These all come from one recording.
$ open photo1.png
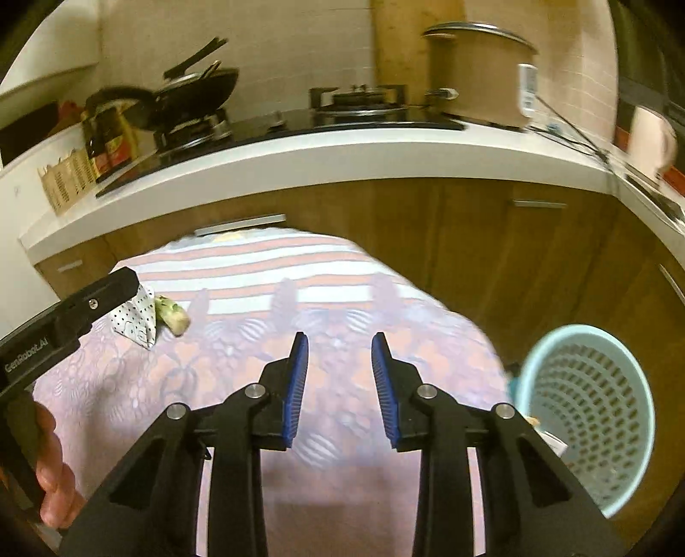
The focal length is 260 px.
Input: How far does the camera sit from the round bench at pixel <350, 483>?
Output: The camera is 13.3 cm from the round bench at pixel <350, 483>.
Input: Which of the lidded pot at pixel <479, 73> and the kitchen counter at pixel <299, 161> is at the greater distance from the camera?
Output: The lidded pot is more distant.
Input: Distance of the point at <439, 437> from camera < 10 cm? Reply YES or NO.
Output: YES
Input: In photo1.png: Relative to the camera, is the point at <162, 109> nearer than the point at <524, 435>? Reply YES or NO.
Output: NO
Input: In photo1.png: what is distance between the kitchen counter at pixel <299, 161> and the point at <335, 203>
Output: That's roughly 8.1 cm.
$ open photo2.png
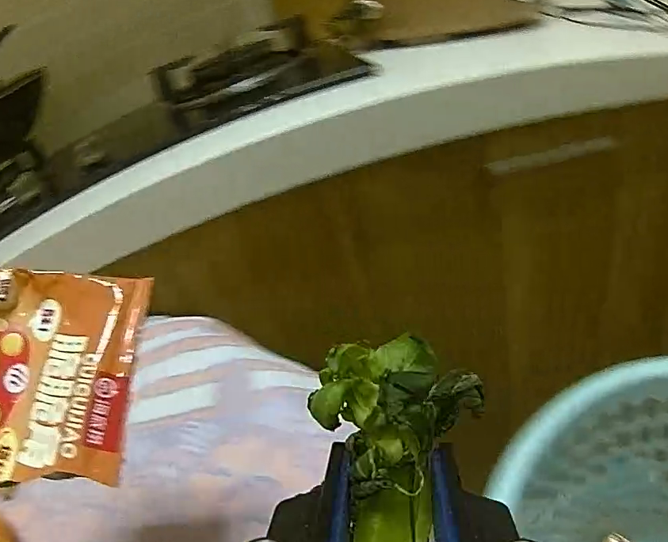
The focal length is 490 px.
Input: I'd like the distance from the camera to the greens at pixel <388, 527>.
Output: The depth is 10.1 cm.
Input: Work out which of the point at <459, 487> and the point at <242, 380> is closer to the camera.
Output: The point at <459, 487> is nearer the lens.
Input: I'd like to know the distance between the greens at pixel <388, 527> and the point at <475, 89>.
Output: About 35.5 cm apart.
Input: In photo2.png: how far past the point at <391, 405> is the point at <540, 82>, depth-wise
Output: Roughly 26.5 cm farther from the camera.
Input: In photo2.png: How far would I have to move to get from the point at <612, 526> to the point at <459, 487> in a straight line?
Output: It comes to 40.6 cm.
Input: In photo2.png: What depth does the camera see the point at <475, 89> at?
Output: 36.9 cm.
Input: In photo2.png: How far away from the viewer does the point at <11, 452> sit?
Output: I'd estimate 12.3 cm.
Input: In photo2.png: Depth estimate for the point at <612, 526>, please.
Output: Depth: 35.8 cm.
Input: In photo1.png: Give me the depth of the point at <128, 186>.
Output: 32.5 cm.
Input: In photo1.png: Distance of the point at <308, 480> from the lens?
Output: The camera is 13.6 cm from the point at <308, 480>.
